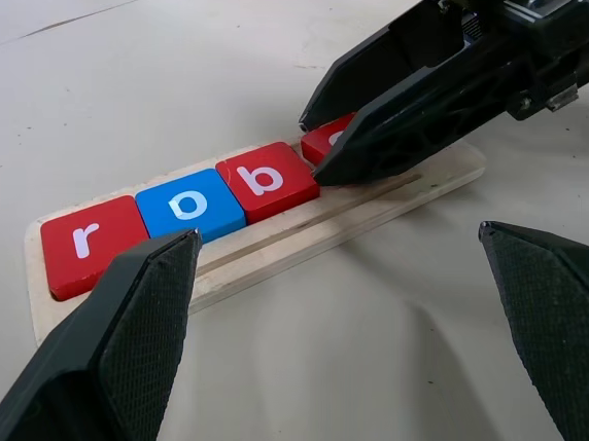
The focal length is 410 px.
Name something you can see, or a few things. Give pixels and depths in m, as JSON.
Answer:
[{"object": "wooden tray", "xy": [429, 182], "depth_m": 0.152}]

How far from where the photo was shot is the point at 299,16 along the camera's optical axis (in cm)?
28.7

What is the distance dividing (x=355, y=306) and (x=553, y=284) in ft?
0.19

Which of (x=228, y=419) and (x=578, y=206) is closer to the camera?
(x=228, y=419)

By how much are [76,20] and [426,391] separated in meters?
0.33

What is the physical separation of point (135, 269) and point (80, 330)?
0.01 m

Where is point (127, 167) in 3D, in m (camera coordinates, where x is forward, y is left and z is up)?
(0.170, 0.069, 0.022)

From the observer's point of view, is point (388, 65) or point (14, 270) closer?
point (14, 270)

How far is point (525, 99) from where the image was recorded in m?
0.12

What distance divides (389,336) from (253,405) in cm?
4.1

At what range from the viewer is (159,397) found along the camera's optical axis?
7.5cm

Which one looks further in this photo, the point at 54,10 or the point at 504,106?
the point at 54,10

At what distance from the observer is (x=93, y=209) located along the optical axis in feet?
0.46

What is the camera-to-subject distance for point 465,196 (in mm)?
154

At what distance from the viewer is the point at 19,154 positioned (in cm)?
17.9

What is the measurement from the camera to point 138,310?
0.07 meters

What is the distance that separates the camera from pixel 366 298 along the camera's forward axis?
0.405 feet

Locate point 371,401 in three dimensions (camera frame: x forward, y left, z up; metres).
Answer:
(0.102, -0.019, -0.046)
